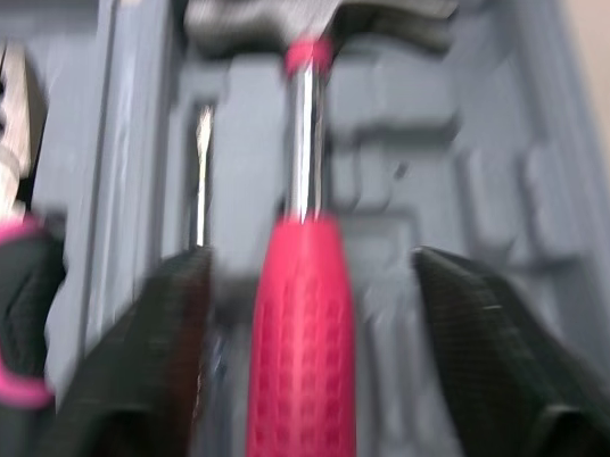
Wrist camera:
**Could you check if the spot at <303, 345> is closer to the camera than 3 inches? (Y/N)**
N

**From where this photo was taken, how far away is the pink handle at <299, 370> in inches? No need to be exact. Number only.**
4

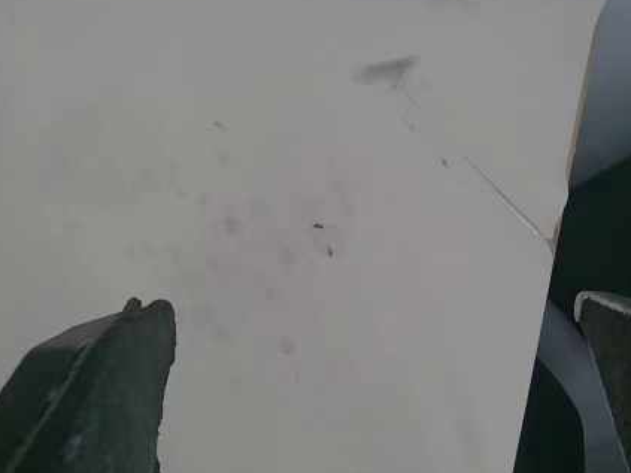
**Could you check if the spot at <214, 136> is closer to the camera than 4 inches? (Y/N)**
N

**From where this photo was taken, how far away is the spot at <109, 375> in inches? No need to be exact. Number only.**
3

